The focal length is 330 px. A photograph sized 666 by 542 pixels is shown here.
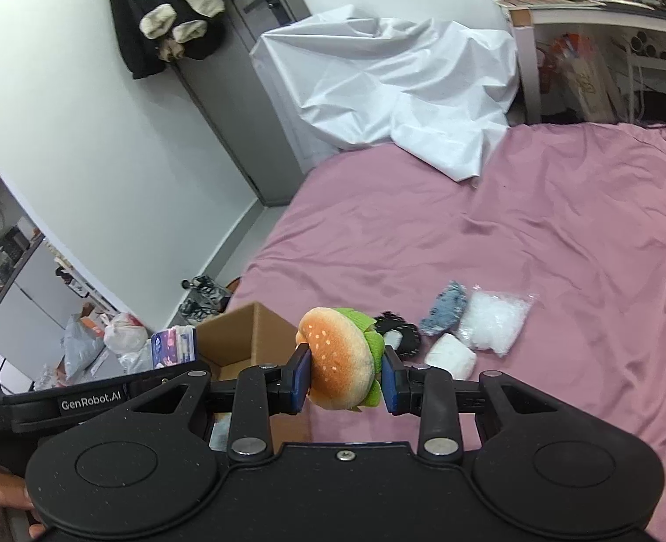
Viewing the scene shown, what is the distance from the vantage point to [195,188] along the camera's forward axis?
1460 millimetres

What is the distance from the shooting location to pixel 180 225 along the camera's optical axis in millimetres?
1408

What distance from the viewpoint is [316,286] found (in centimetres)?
46.2

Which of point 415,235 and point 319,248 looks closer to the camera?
point 415,235

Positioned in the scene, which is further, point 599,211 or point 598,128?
point 598,128

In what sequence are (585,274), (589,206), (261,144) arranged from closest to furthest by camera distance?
1. (585,274)
2. (589,206)
3. (261,144)

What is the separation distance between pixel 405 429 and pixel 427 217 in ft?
0.98

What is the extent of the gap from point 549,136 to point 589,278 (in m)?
0.31

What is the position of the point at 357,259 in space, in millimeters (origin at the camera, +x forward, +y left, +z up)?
(466, -35, 17)

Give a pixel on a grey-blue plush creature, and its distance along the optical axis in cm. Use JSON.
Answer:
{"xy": [445, 308], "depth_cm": 31.6}

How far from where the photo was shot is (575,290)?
0.27m

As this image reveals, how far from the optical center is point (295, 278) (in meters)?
0.49

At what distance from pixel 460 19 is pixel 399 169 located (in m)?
0.64

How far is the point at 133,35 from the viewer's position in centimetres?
87.3

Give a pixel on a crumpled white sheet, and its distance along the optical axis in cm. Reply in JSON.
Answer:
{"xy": [407, 93], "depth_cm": 65.9}

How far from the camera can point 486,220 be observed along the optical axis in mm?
394

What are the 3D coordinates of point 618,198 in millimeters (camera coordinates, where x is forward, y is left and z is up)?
(305, -381, 99)

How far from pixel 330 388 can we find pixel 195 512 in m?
0.09

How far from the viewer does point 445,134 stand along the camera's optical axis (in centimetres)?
57.6
